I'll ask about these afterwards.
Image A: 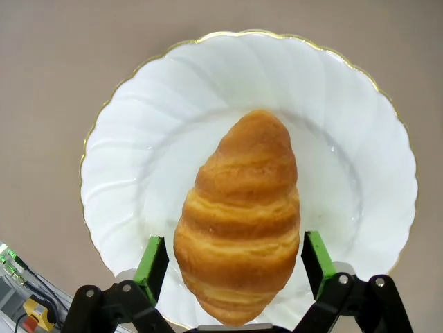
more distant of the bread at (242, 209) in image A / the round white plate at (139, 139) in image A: The round white plate
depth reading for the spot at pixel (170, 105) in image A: 125 millimetres
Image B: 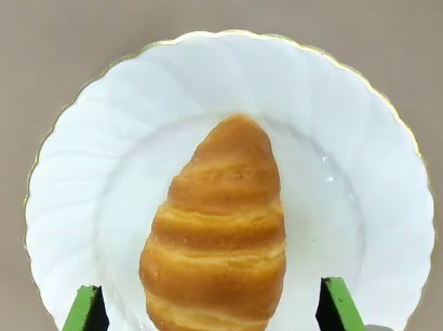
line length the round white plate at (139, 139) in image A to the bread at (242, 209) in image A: 69 millimetres
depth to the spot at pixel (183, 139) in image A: 132 millimetres
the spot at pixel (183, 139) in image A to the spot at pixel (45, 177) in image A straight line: 130 millimetres
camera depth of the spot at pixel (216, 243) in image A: 113 millimetres
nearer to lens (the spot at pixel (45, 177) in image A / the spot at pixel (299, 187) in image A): The spot at pixel (299, 187) in image A
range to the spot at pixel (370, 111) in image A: 111 millimetres
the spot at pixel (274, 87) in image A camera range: 116 millimetres
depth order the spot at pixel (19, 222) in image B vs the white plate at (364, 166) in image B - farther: The spot at pixel (19, 222) in image B
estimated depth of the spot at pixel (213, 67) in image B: 177 millimetres
